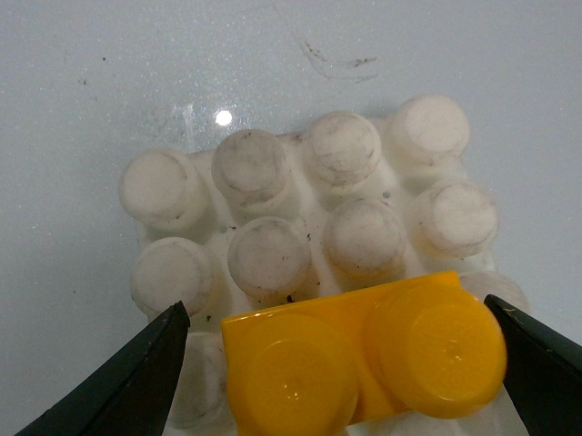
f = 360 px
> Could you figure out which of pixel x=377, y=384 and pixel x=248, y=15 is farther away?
pixel x=248, y=15
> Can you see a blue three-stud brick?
no
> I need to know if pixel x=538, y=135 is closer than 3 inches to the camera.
no
